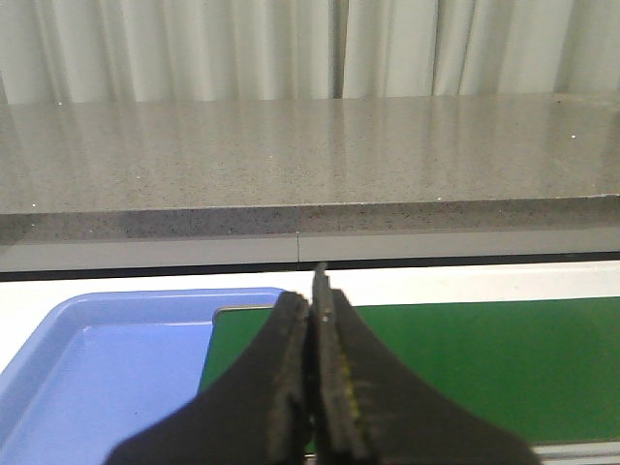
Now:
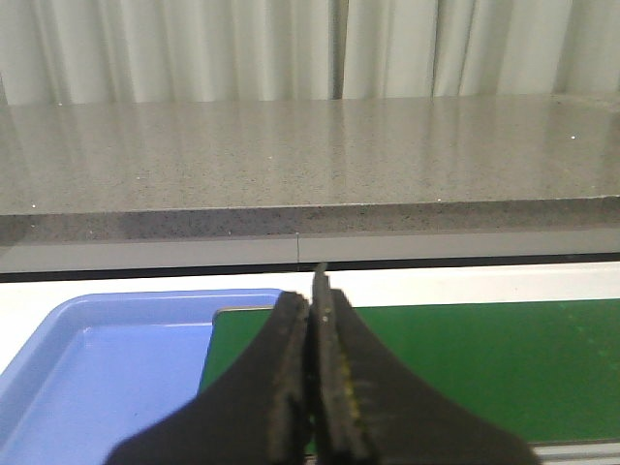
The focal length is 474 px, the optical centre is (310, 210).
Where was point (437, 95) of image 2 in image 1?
[437, 94]
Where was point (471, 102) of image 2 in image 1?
[471, 101]
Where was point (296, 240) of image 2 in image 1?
[297, 239]
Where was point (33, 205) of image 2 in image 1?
[33, 204]
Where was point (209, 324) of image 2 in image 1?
[209, 323]
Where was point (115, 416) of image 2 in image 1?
[115, 415]
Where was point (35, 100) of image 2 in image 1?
[35, 99]
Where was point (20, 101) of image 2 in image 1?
[20, 100]
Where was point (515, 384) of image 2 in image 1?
[516, 382]
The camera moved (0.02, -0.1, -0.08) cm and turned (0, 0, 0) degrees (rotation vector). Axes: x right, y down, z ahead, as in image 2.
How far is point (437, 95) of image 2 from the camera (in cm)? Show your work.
In image 1: (437, 94)
Lens distortion: small
Corrected for the turn = (437, 94) rotated by (0, 0, 0) degrees = (437, 94)
Parallax in y = 94 - 95 = -1 px, too small to triangulate
Estimated depth ≈ 118.5 cm
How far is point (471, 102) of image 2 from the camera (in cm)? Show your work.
In image 1: (471, 101)
Lens distortion: small
Corrected for the turn = (471, 101) rotated by (0, 0, 0) degrees = (471, 101)
Parallax in y = 101 - 102 = -1 px, too small to triangulate
Estimated depth ≈ 109.8 cm
